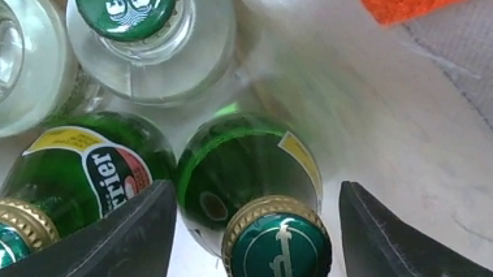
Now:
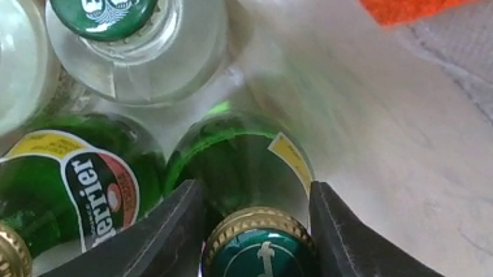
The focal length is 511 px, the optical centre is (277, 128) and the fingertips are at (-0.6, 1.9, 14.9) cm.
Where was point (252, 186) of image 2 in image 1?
[262, 180]
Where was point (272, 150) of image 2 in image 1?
[282, 146]
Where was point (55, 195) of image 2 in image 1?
[77, 185]
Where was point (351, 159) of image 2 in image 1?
[353, 156]
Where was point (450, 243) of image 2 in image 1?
[446, 232]
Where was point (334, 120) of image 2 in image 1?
[337, 118]
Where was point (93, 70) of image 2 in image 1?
[111, 70]
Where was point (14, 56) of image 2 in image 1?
[37, 57]
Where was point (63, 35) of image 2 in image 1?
[83, 37]
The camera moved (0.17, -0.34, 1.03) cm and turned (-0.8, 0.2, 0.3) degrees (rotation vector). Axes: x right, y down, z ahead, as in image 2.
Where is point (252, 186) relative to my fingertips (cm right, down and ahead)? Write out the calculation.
In image 1: (262, 180)
Lens distortion: small
Corrected for the turn = (262, 180) rotated by (0.8, -0.2, -0.3) degrees = (260, 173)
Parallax in y = 173 - 186 = -13 px
Pixels from centre = 173 - 128 = 45 px
Depth = (focal length * move down - pixels from centre * move ahead) / parallax = (511 * (-0.34) - 45 * 1.03) / (-13) = (-173.74 - 46.35) / (-13) = -220.09 / (-13) = 16.9 cm
Right of the camera = (x - centre x) * depth / focal length = (252 - 277) * 16.9 / 511 = -0.8 cm
Down from the camera = (y - centre y) * depth / focal length = (186 - 128) * 16.9 / 511 = 1.9 cm
From the fingertips = (right, down, depth) - fingertips = (-0.8, 1.9, 16.9) - (-0.6, 1.9, 14.9) = (-0.2, 0.0, 2.0) cm
Between the fingers? maybe
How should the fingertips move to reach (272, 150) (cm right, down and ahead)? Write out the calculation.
In image 1: (282, 146)
Lens distortion: small
Corrected for the turn = (282, 146) rotated by (0.8, -0.2, -0.3) degrees = (280, 139)
Parallax in y = 139 - 150 = -11 px
Pixels from centre = 139 - 128 = 11 px
Depth = (focal length * move down - pixels from centre * move ahead) / parallax = (511 * (-0.34) - 11 * 1.03) / (-11) = (-173.74 - 11.33) / (-11) = -185.07 / (-11) = 16.8 cm
Right of the camera = (x - centre x) * depth / focal length = (272 - 277) * 16.8 / 511 = -0.2 cm
Down from the camera = (y - centre y) * depth / focal length = (150 - 128) * 16.8 / 511 = 0.7 cm
From the fingertips = (right, down, depth) - fingertips = (-0.2, 0.7, 16.8) - (-0.6, 1.9, 14.9) = (0.4, -1.2, 1.9) cm
Between the fingers? no
